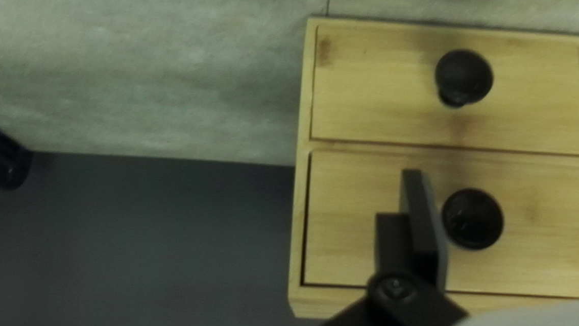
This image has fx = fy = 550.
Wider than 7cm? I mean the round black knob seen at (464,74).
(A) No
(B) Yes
A
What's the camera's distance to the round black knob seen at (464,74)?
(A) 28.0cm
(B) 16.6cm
A
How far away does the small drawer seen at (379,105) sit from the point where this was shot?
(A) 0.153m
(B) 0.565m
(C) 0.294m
C
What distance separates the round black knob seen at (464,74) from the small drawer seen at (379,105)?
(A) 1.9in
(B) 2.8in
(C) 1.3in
A
